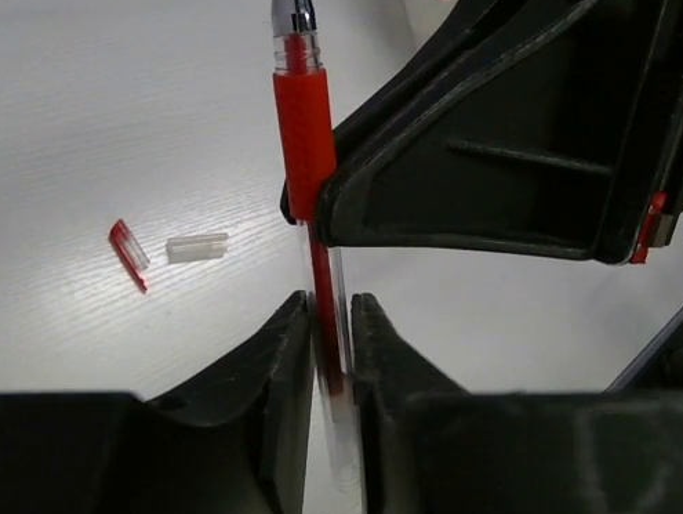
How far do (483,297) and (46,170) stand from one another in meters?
0.360

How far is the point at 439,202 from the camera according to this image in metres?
0.124

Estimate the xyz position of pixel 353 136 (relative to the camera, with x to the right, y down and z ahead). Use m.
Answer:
(0.003, -0.027, 0.121)

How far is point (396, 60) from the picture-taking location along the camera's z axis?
55.2 centimetres

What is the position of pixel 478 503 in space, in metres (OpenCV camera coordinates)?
(0.008, 0.014, 0.031)

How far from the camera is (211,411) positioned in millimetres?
71

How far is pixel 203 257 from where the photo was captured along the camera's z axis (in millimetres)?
382

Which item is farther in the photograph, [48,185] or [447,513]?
[48,185]

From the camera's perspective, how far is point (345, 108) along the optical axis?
1.626 ft

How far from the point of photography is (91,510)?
3.7 centimetres

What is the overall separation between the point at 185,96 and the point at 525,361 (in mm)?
367

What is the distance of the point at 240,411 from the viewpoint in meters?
0.073

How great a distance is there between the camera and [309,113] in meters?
0.104

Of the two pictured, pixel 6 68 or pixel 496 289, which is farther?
pixel 496 289

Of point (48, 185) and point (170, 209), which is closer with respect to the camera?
point (48, 185)

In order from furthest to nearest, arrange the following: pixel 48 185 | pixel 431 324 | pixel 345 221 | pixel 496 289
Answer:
pixel 496 289 > pixel 431 324 > pixel 48 185 > pixel 345 221

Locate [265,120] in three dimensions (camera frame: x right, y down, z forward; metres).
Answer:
(-0.063, -0.114, 0.450)

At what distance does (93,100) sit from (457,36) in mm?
335

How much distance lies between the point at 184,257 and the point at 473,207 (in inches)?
11.14

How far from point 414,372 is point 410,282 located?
370mm

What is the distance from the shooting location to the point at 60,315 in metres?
0.328

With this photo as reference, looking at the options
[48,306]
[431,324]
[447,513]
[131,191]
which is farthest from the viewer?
[431,324]

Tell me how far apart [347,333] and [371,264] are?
31.4 centimetres
